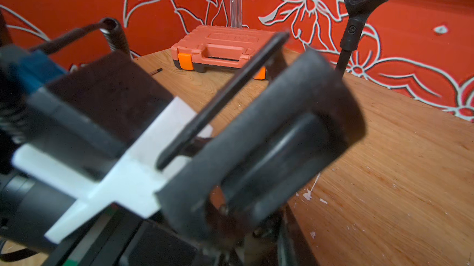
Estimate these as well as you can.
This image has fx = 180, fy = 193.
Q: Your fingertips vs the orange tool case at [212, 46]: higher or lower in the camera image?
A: Lower
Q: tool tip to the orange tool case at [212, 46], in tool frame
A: Left: 4.5 inches, up: 0.4 inches and forward: 16.8 inches
